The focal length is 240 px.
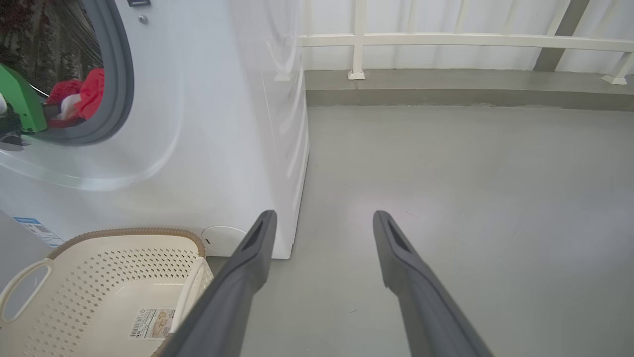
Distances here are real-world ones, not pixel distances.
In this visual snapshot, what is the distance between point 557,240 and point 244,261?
73.8cm

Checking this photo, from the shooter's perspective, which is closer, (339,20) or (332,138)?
(332,138)

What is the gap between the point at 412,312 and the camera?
0.228 feet

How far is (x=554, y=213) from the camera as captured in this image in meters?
0.584

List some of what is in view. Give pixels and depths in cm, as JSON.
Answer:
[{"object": "washing machine", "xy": [222, 124], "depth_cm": 29.0}]

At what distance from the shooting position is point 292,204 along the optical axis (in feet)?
1.737

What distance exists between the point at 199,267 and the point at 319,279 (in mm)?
237

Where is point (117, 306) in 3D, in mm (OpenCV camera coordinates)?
(-401, 221, 478)

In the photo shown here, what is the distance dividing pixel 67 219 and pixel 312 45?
3.427 feet

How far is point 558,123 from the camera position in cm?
88.3

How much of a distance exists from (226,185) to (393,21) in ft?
3.587

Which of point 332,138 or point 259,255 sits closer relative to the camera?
point 259,255

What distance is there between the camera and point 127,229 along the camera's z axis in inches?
16.98

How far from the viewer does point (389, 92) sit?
102.7 cm

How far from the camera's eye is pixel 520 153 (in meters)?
0.764

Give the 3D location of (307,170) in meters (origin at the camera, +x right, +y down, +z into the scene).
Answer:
(-0.024, -0.082, 0.759)

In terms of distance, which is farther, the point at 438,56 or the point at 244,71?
the point at 438,56

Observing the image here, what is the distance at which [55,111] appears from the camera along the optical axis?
0.351m
